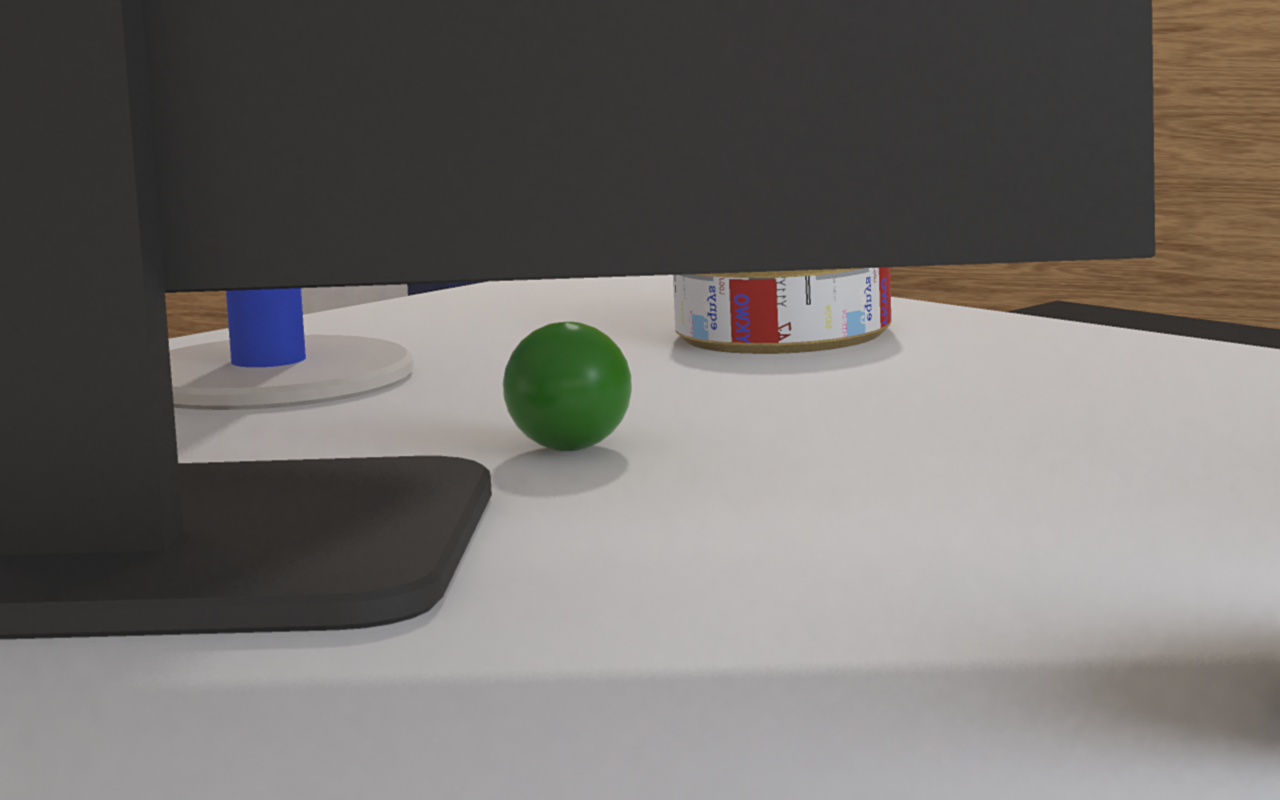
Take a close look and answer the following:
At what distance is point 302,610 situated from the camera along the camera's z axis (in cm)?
80.8

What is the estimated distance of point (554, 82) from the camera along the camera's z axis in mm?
856

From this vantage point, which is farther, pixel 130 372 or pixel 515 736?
pixel 130 372

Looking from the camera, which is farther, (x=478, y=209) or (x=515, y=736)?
(x=478, y=209)

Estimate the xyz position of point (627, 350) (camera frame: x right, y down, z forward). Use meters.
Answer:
(-0.005, -0.019, 1.185)

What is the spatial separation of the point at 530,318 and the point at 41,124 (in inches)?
17.46

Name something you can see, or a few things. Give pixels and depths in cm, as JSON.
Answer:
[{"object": "can", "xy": [782, 309], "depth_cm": 115.6}]

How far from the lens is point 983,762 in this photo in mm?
679

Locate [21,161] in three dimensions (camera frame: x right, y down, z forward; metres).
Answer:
(-0.171, -0.066, 0.843)

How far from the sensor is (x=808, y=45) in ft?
2.787

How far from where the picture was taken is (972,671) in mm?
747

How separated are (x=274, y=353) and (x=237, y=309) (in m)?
0.021

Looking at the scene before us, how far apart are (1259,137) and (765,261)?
2.941 meters

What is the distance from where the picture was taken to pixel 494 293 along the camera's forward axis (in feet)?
4.371

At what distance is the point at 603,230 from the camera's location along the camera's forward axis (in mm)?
864

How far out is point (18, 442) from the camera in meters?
0.860

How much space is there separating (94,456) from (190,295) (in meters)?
3.858
